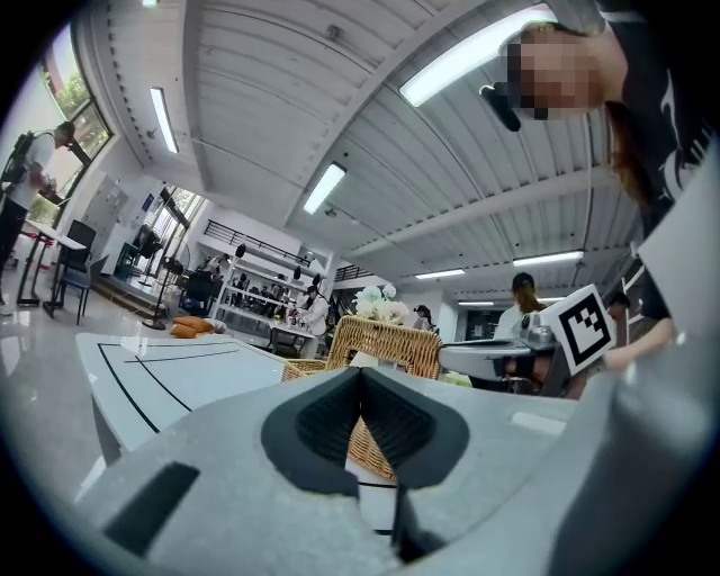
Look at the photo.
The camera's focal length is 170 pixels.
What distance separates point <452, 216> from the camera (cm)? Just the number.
230.0

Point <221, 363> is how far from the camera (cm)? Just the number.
37.3

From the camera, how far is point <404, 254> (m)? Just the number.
4.032

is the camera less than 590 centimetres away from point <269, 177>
yes

